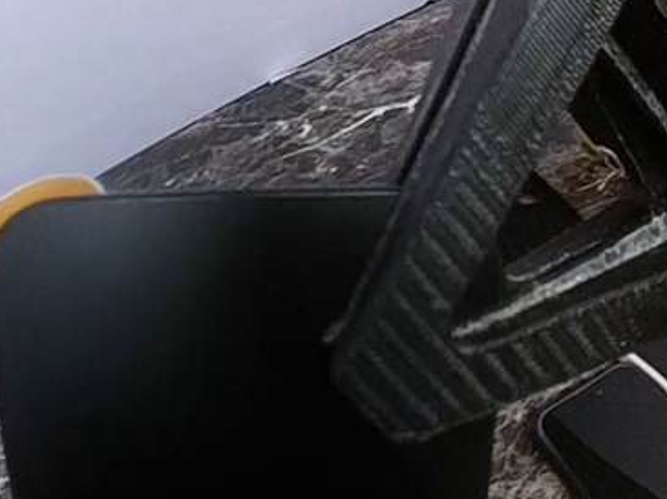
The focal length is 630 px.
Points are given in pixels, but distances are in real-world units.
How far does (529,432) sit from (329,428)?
0.26 metres

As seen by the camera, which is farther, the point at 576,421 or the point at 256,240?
the point at 576,421

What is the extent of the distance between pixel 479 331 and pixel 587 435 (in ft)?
0.84

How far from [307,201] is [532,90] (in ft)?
0.10

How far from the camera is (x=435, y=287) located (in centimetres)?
7.3

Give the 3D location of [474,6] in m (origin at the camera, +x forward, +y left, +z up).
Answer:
(0.088, -0.022, 0.036)

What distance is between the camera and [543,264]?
88mm

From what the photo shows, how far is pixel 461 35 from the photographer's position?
0.09 meters

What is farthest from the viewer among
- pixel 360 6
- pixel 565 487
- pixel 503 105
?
pixel 360 6

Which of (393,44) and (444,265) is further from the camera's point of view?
(393,44)

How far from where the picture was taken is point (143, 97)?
57.2 centimetres

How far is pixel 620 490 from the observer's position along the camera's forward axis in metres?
0.27

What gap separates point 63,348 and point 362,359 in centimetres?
3.9

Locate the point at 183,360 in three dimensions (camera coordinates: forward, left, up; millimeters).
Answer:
(78, 19, -14)

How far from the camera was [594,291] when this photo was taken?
7.4 cm

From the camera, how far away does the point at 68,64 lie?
1.662 feet

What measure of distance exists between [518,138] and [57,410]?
67 mm

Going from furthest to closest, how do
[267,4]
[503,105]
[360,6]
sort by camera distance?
[360,6], [267,4], [503,105]

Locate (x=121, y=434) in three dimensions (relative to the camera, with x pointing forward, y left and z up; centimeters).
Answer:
(7.8, 2.8, -2.5)

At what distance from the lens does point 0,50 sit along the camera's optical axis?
457 millimetres

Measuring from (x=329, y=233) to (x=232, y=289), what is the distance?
14 mm

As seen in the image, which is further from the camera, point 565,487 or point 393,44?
point 393,44

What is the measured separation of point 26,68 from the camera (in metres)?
0.48
